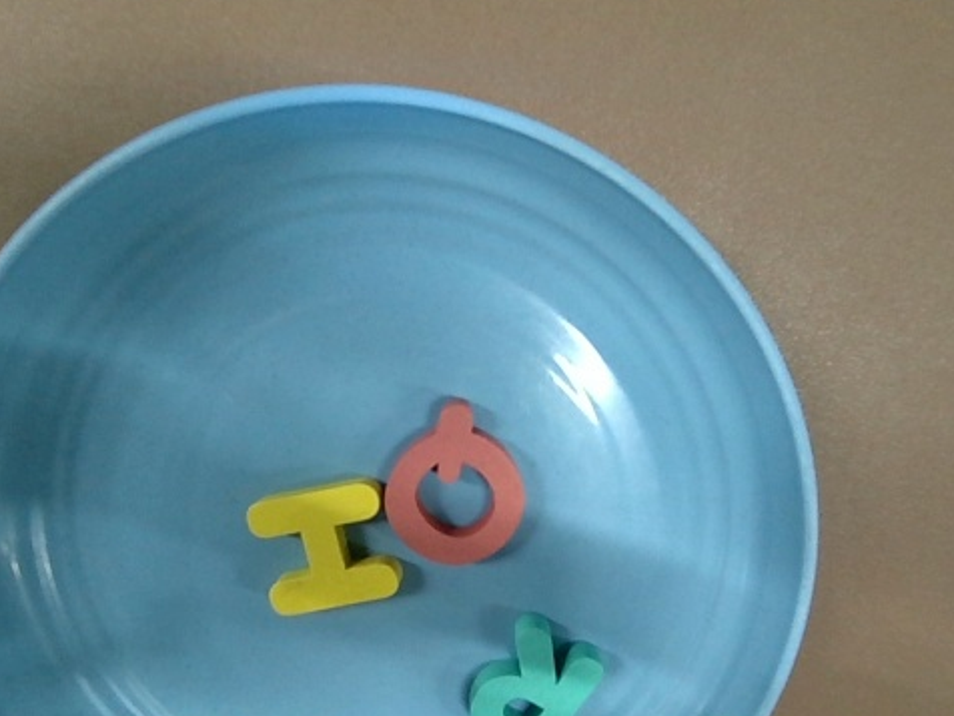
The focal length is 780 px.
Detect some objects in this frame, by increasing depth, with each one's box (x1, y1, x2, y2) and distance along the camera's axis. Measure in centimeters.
1. red letter: [385, 399, 525, 564], 18.0 cm
2. yellow letter: [247, 479, 403, 616], 18.4 cm

